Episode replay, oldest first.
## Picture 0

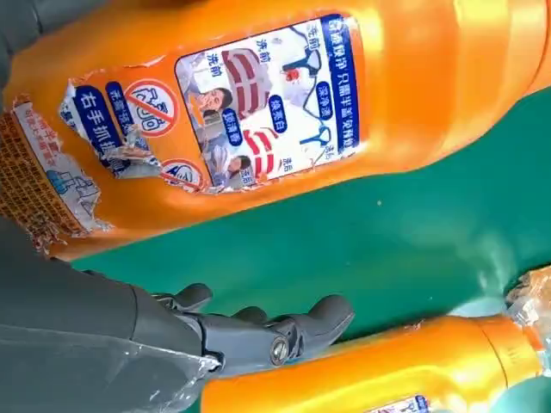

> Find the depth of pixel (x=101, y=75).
about 0.102 m
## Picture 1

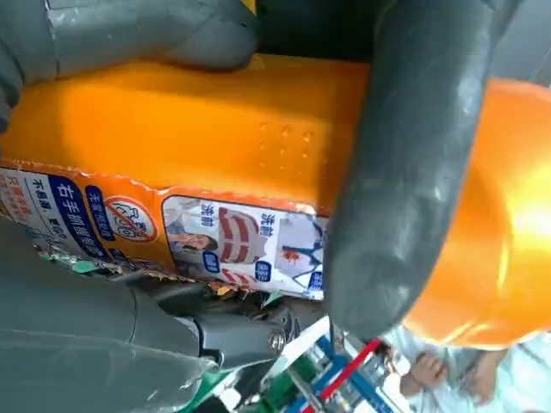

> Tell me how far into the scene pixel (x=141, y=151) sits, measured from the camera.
about 0.097 m
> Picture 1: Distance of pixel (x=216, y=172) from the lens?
about 0.095 m
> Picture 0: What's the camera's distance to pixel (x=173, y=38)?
about 0.103 m
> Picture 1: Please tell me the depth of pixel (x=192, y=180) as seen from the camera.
about 0.096 m
